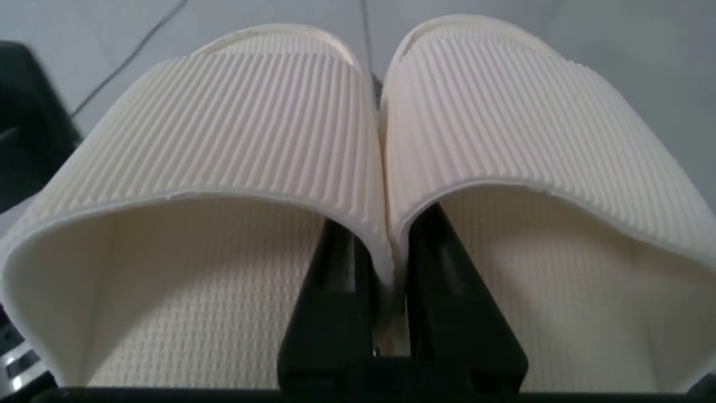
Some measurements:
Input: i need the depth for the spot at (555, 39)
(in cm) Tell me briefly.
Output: The spot at (555, 39) is at a depth of 30.8 centimetres.
